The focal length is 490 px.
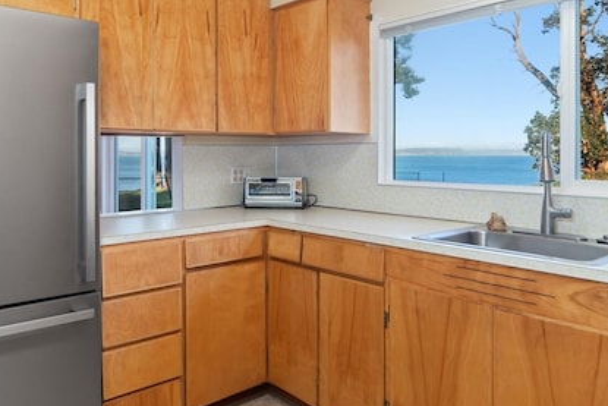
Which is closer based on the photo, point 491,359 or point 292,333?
point 491,359

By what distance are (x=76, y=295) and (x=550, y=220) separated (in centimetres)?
193

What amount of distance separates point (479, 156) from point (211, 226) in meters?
1.39

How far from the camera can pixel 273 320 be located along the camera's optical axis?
259 cm

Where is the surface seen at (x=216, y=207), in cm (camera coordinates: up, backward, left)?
(-3, -307, 57)

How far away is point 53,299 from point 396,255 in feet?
4.35

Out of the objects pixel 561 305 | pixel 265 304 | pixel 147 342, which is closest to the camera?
pixel 561 305

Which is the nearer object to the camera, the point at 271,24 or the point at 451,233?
the point at 451,233

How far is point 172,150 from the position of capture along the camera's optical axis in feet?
9.45

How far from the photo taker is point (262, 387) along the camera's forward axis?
2.71m

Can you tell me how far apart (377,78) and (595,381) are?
1.82 metres

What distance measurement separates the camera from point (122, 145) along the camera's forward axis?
268 cm

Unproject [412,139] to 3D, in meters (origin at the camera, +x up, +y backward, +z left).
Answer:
(0.36, -2.84, -0.60)

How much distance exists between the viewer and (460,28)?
8.56 feet

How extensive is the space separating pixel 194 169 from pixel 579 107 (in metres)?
2.01

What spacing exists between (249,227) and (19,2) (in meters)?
1.48

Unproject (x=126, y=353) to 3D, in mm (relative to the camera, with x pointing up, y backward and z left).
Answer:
(-648, -2082, 769)

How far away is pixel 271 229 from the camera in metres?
2.55

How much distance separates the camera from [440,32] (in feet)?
8.80

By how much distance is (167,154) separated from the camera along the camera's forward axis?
2870 millimetres

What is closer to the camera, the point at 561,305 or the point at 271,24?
the point at 561,305

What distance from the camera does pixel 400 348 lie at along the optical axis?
2.08 m

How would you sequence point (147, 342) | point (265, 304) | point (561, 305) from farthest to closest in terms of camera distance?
1. point (265, 304)
2. point (147, 342)
3. point (561, 305)
